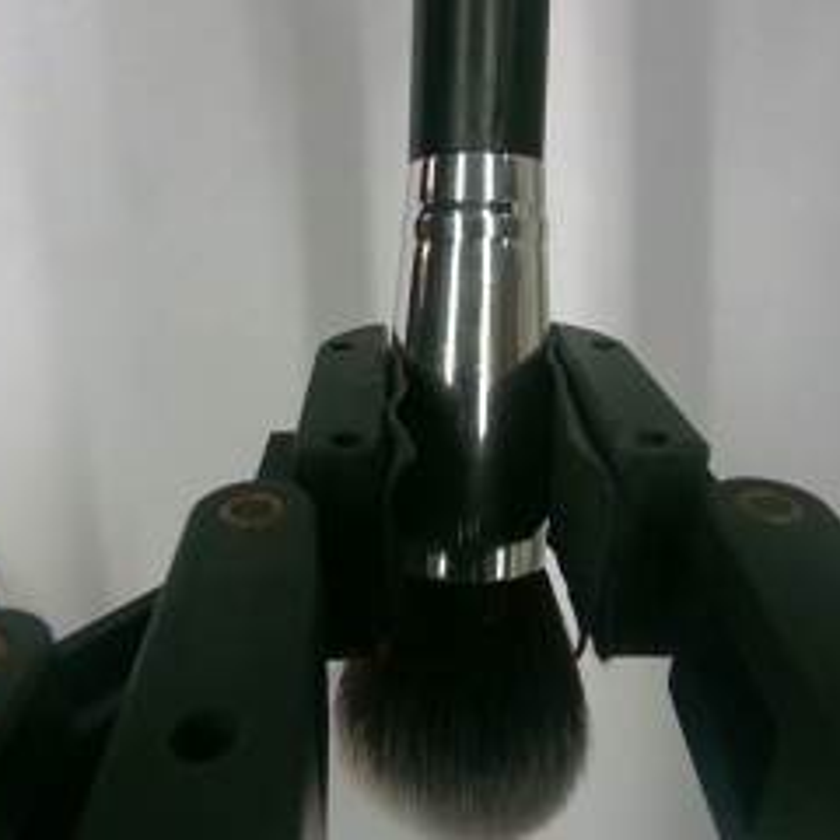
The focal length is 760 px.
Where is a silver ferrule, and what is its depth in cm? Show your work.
Pixel: (481, 428)
Edges: (472, 152), (472, 579)
Size in pixels = 579 - 152 = 427 px
Actual size ≈ 5.1 cm
Depth = focal length × actual size / size in pixels = 760 × 5.1 / 427 = 9.1 cm
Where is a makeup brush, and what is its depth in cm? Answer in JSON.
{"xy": [460, 708], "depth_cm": 9.0}
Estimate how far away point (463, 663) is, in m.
0.092
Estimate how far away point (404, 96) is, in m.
0.190
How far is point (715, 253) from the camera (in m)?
0.190
